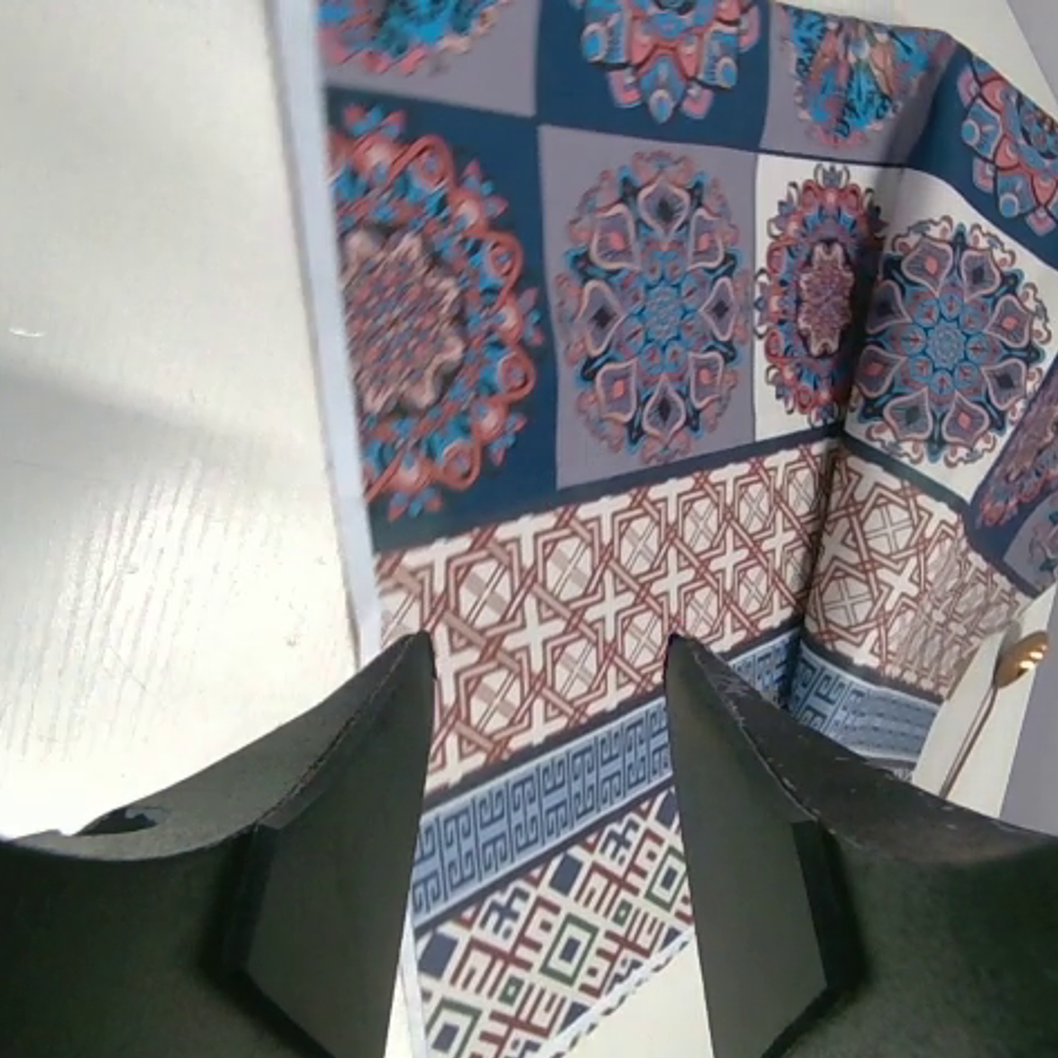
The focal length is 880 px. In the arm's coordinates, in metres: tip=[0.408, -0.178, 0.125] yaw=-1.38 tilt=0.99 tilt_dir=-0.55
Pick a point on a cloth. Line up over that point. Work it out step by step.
Cloth: at (767, 346)
Where the gripper would land: (243, 553)
Gap right in the picture ≈ 0.234 m
Gap up in the picture ≈ 0.053 m
Picture right, in the arm's axes = (cos(yaw), sin(yaw)) = (cos(-1.38), sin(-1.38)) = (0.190, -0.982)
Picture up, in the arm's axes = (-sin(yaw), cos(yaw)) = (0.982, 0.190)
Move = gap right · picture right + gap up · picture up = 0.234 · (0.190, -0.982) + 0.053 · (0.982, 0.190) = (0.097, -0.220) m
Goal = tip + move = (0.408, -0.178) + (0.097, -0.220) = (0.505, -0.398) m
Distance to move = √(0.097² + (-0.220)²) = 0.240 m
Lined up already (within 0.02 m)? 0.240 ≥ 0.02, so no
